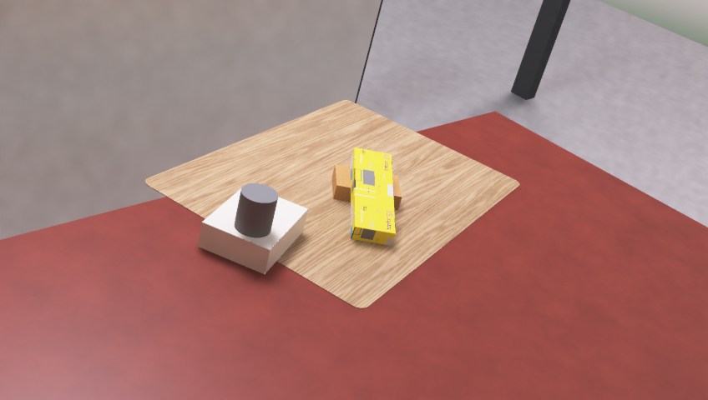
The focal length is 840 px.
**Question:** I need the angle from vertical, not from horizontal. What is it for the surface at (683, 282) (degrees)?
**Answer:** 90

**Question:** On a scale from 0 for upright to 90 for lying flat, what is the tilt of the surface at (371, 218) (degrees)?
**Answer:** 77

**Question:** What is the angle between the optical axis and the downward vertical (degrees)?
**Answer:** 61

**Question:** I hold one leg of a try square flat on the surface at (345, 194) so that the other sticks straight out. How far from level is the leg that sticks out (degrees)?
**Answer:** 0

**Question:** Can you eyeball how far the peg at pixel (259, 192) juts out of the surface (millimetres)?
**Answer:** 50

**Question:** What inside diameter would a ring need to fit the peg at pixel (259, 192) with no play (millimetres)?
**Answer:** 45

